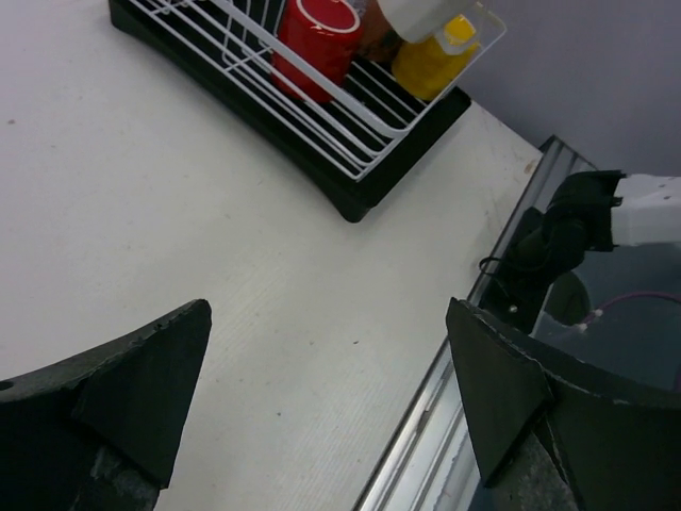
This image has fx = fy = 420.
(1) What depth would a depth sensor at the camera report for the spot at x=315, y=297? Report lengths in inches. Digits only.
Solution: 17.2
(2) Tell me if the spot at x=150, y=478 is beyond 1.7 inches from the camera. Reply YES or NO.
Solution: YES.
(3) the depth at the spot at x=131, y=310? Report lengths in inches. Digits only.
Solution: 14.7
